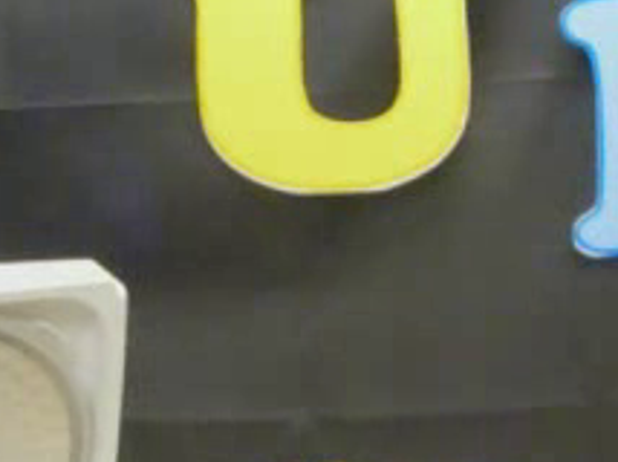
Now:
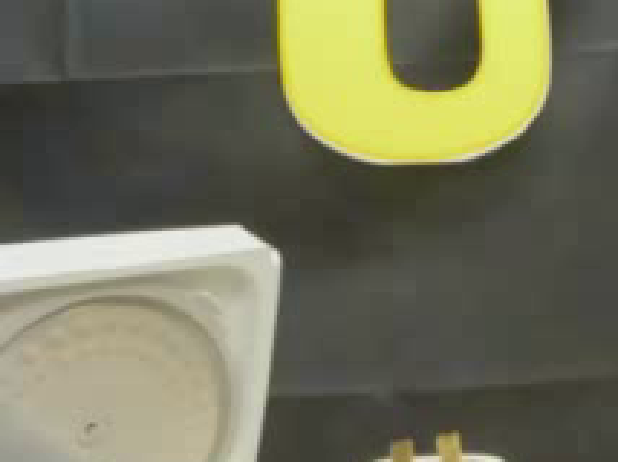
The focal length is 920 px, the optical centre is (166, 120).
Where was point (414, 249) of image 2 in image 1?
[333, 277]
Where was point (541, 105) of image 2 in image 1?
[461, 133]
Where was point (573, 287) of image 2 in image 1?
[495, 316]
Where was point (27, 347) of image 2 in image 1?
out of view
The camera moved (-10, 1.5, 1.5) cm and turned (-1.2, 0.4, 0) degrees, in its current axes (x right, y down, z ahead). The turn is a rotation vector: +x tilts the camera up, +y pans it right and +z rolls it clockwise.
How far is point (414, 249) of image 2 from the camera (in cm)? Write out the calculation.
Same point in image 1: (333, 277)
Lens distortion: too large to triangulate
Estimated depth ~ 97.1 cm
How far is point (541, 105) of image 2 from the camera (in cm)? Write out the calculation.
Same point in image 1: (461, 133)
Lens distortion: too large to triangulate
Estimated depth ~ 95.1 cm
